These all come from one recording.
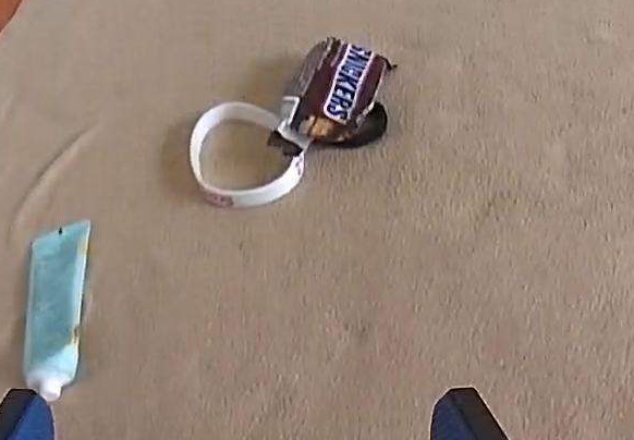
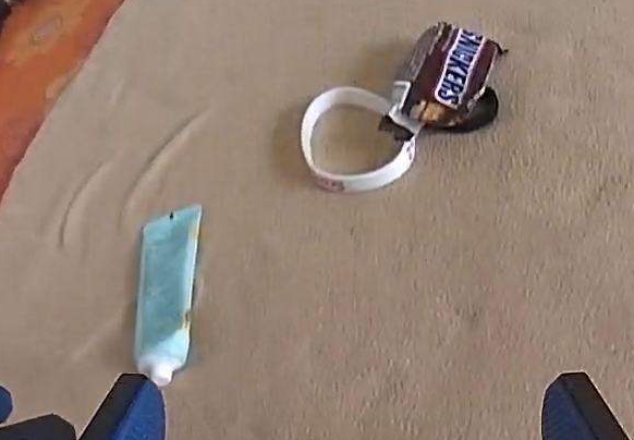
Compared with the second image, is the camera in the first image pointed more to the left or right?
right
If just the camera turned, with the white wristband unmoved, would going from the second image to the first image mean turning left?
no
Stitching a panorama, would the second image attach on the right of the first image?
no
